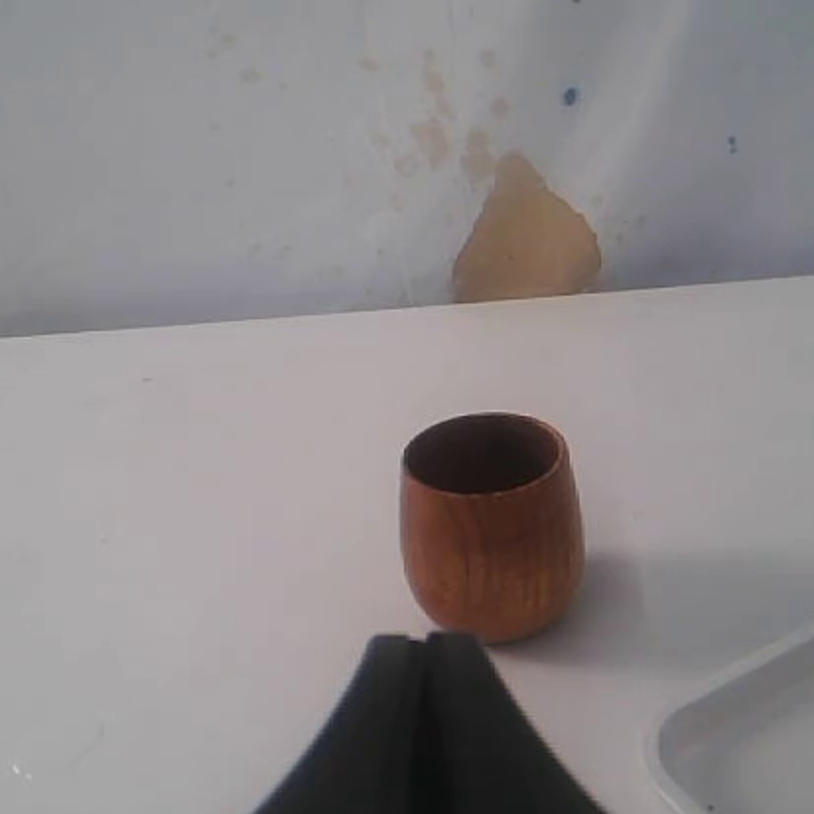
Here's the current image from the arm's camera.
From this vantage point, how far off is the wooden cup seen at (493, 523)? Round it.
Approx. 36cm
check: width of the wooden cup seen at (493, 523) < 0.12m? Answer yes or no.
Yes
